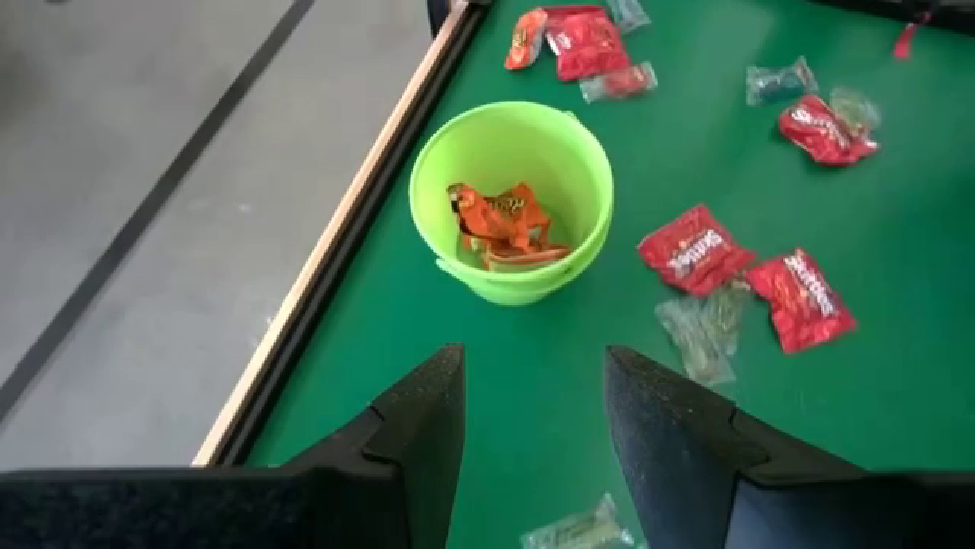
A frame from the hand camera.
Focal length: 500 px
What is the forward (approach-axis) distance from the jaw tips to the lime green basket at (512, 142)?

330 millimetres ahead.

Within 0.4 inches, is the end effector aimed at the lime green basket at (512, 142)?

no

